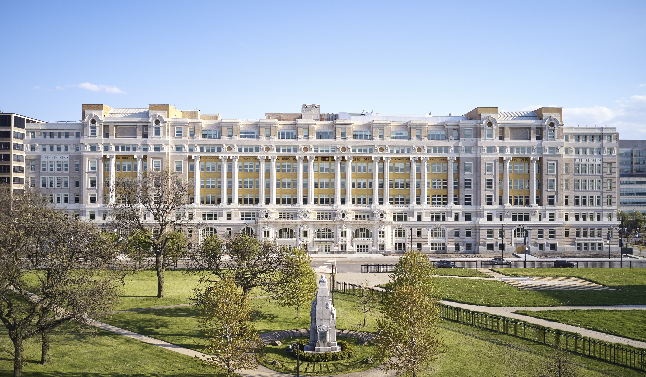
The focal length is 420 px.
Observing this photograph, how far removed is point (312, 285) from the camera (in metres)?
47.3

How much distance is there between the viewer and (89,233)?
1387 inches

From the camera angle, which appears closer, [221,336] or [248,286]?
[221,336]

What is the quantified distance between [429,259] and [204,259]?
47.3m

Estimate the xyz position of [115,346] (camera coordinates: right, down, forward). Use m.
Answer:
(-17.85, 13.60, 36.22)

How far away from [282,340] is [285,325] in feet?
15.0

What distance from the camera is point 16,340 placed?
98.2ft

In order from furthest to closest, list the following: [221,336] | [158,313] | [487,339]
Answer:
[158,313] → [487,339] → [221,336]

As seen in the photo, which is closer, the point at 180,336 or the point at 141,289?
the point at 180,336

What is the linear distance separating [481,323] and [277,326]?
20566 millimetres

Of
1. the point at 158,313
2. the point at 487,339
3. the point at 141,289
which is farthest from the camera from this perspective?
the point at 141,289

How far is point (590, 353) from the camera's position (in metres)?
33.9

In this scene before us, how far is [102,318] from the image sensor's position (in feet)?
140

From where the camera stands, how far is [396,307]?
3052cm

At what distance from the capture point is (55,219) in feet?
116

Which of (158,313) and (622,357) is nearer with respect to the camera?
(622,357)

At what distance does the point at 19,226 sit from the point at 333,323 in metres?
26.1

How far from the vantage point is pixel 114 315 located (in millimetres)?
44719

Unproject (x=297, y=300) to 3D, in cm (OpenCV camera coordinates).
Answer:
(-278, 1200, 4509)

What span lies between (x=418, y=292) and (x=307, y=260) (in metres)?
20.4

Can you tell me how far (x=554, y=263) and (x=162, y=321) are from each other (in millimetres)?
69618

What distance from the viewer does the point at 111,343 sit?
36.9 m

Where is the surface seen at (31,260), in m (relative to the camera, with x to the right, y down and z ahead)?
(-22.09, 5.44, 31.91)
